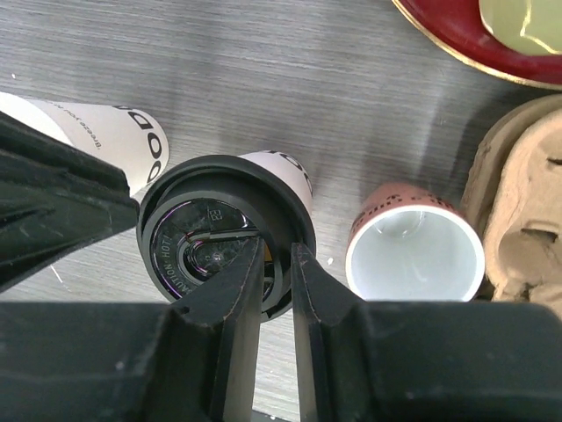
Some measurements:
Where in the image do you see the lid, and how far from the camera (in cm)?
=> column 202, row 246, 15 centimeters
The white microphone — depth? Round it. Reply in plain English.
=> I don't see a white microphone.
